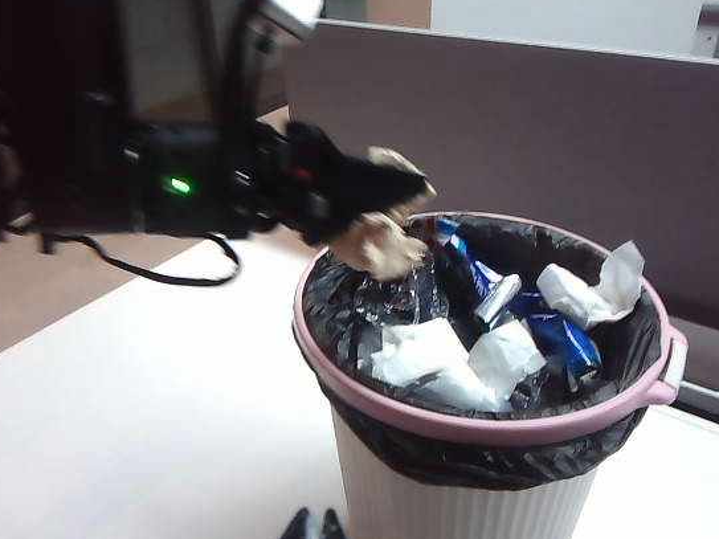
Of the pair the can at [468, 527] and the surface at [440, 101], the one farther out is the surface at [440, 101].
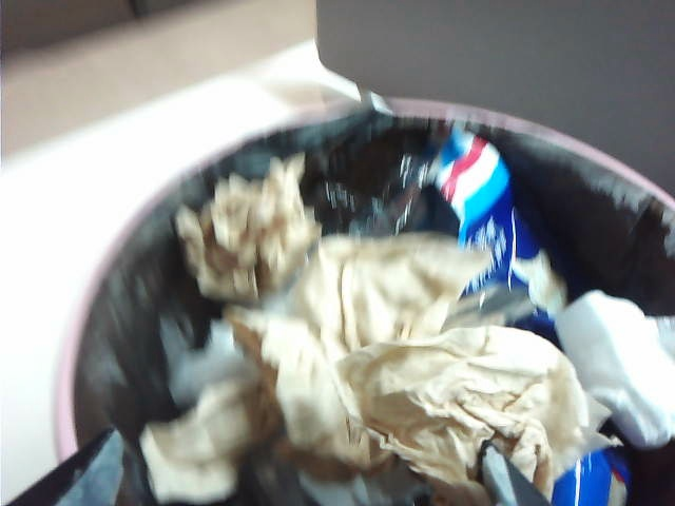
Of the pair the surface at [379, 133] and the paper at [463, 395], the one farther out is the surface at [379, 133].
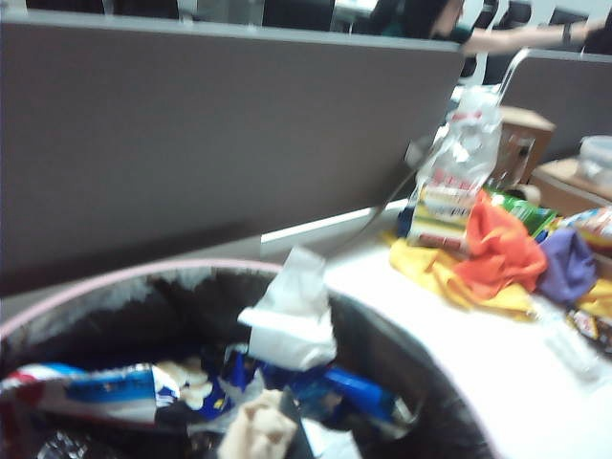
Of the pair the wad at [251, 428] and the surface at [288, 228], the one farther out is the surface at [288, 228].
